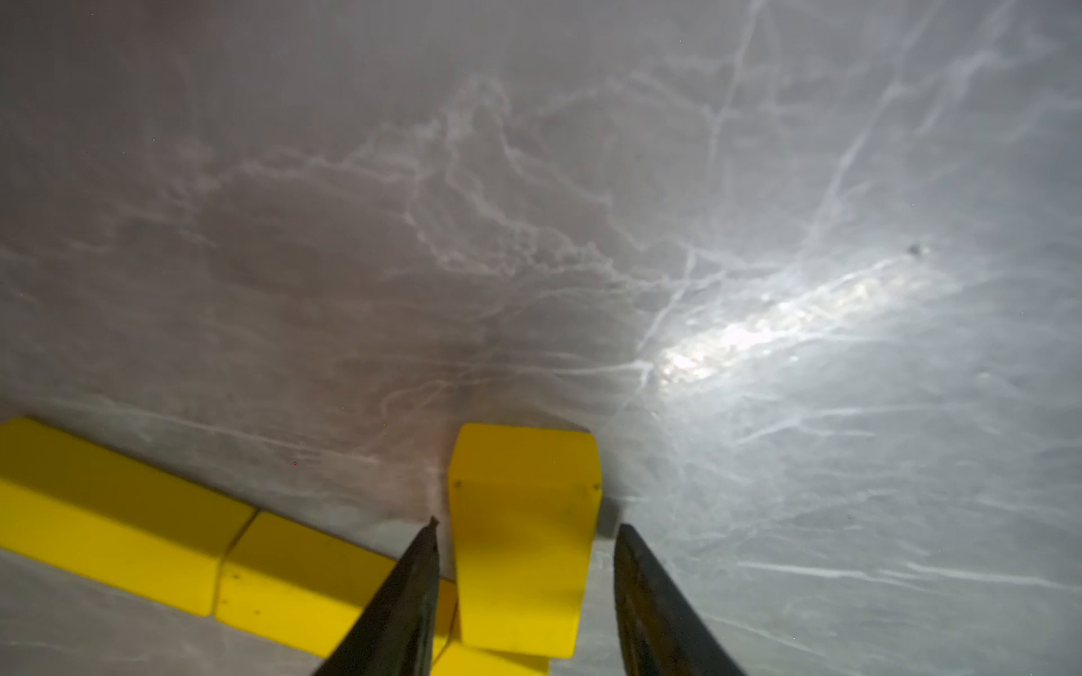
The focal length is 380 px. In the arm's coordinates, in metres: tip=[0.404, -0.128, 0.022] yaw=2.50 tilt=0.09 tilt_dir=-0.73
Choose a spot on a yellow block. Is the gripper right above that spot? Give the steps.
Yellow block: pixel (524, 543)
Spot straight below the gripper: (529, 546)
Error right in the image ≈ 0.000 m
Error up in the image ≈ 0.012 m
Image right, in the arm's axes = (cos(yaw), sin(yaw)) = (cos(2.50), sin(2.50)) = (-0.801, 0.598)
Image up, in the arm's axes = (-sin(yaw), cos(yaw)) = (-0.598, -0.801)
Move = error right · image right + error up · image up = 0.000 · (-0.801, 0.598) + 0.012 · (-0.598, -0.801) = (-0.007, -0.010) m
New position = tip + move = (0.404, -0.128) + (-0.007, -0.010) = (0.397, -0.138) m
Length of the move = √((-0.007)² + (-0.010)²) = 0.012 m
Lined up (within 0.02 m)? 0.012 < 0.02, so yes
